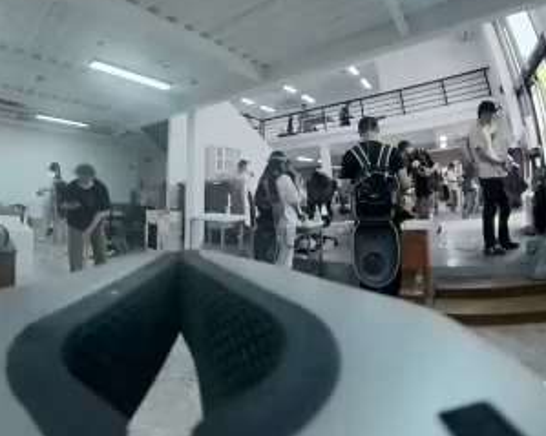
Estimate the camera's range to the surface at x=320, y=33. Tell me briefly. Roughly 280 cm.
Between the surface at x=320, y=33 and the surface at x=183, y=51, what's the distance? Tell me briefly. They're about 172 cm apart.
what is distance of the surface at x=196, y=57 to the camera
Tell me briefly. About 300 cm.
